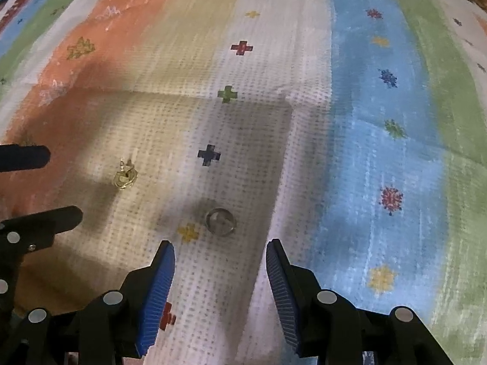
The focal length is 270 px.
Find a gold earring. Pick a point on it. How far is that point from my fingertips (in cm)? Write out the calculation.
Where the fingertips would meet: pixel (226, 258), depth ≈ 12.9 cm
Gold earring: pixel (125, 177), depth ≈ 19.0 cm
Forward = object depth − fingertip depth = 19.0 − 12.9 = 6.1 cm
Right of the fingertips ≈ -7.6 cm
Down from the fingertips ≈ -4.2 cm
Straight-line distance = √(forward² + right² + down²) = √(6.1² + (-7.6)² + (-4.2)²) = 10.6 cm
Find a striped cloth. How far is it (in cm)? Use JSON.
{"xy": [375, 85], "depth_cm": 19.6}
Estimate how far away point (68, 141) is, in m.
0.206
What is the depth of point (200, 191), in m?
0.180
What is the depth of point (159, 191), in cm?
18.4
